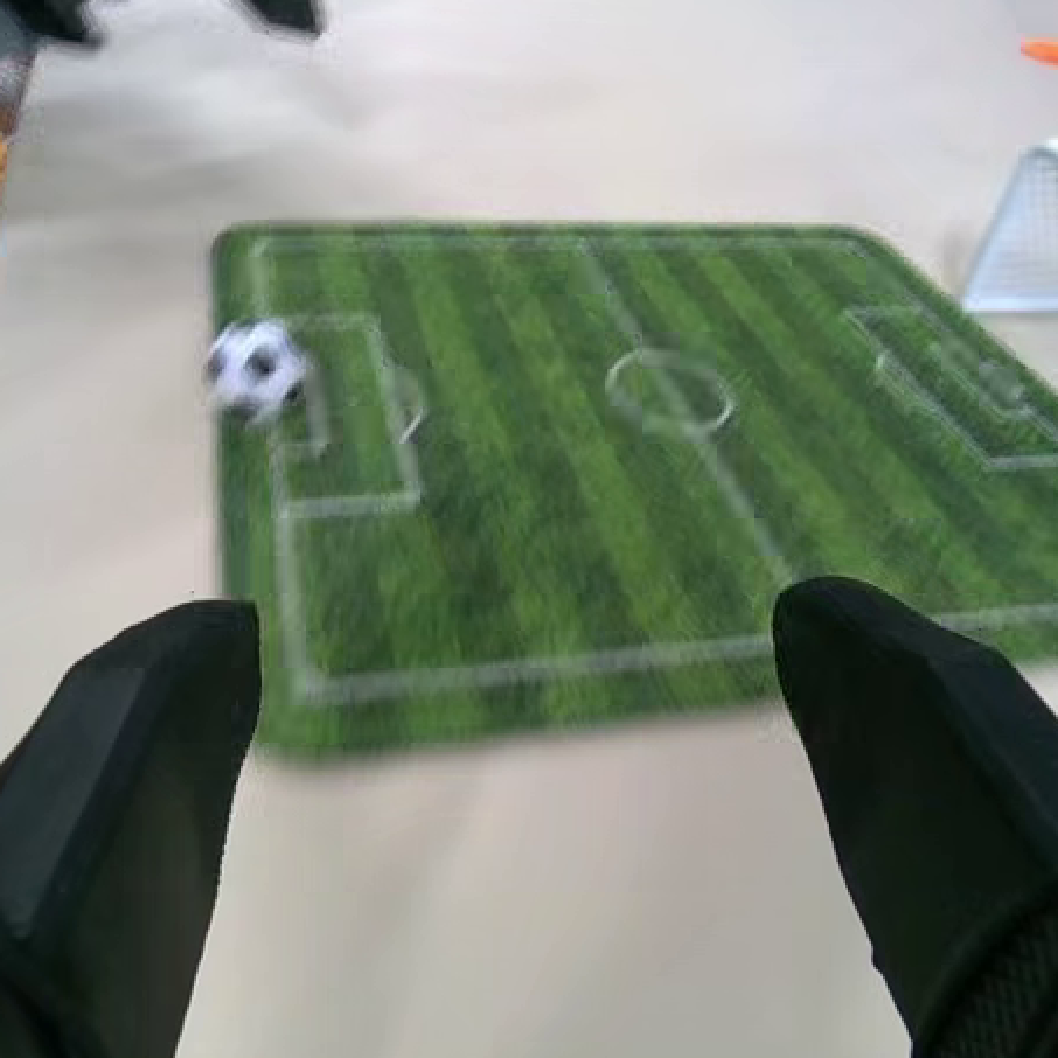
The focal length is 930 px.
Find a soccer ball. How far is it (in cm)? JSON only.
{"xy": [255, 367], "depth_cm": 21.0}
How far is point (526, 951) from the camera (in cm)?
14.1
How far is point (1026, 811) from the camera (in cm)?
6.2
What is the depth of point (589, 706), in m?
0.17
